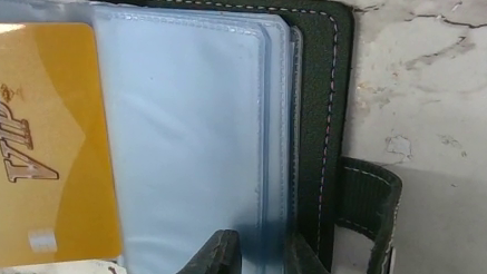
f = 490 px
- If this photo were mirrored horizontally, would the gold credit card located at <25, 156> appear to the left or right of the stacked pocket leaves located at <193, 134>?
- right
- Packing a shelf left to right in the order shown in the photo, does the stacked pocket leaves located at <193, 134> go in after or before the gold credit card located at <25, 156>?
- after
